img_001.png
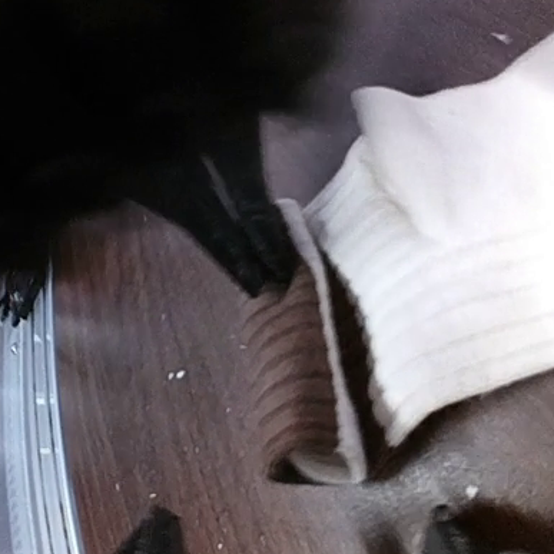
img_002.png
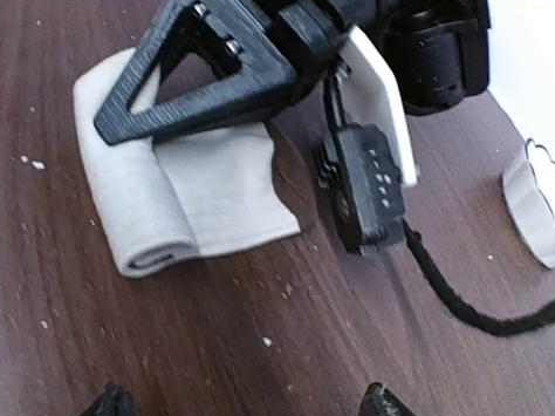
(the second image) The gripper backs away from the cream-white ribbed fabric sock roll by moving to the right.
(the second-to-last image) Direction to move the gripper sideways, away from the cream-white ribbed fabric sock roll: left.
